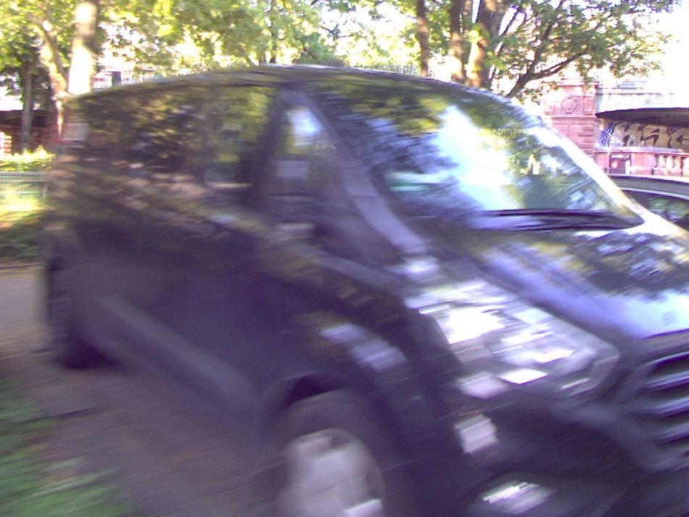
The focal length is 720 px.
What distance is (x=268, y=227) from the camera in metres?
2.85

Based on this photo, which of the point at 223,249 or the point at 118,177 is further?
the point at 118,177

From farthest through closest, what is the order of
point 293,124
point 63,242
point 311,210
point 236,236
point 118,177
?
1. point 63,242
2. point 118,177
3. point 293,124
4. point 236,236
5. point 311,210

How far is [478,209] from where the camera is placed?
8.58ft

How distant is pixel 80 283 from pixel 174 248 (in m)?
1.51

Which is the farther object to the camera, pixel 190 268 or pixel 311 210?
pixel 190 268

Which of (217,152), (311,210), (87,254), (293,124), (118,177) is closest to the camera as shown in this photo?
(311,210)

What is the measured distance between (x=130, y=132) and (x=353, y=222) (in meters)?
2.16

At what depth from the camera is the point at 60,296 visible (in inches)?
205

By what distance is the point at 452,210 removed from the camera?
2664mm

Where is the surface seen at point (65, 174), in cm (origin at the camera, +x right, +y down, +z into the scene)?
(-198, -58, 515)

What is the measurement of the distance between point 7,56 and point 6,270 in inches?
1357

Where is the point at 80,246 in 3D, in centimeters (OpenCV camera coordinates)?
(-172, -9, 478)

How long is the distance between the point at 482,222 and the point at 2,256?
8.00 meters

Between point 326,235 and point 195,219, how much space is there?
0.95m

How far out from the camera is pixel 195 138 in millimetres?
3582

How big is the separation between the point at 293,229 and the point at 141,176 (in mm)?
1655

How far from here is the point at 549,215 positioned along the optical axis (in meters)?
2.80

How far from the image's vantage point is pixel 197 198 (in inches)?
135

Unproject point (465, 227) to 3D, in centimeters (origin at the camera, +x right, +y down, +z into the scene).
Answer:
(43, -11, 255)

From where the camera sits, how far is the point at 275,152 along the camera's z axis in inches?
117

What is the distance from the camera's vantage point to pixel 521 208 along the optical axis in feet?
9.04

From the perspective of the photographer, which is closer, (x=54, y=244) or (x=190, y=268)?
(x=190, y=268)
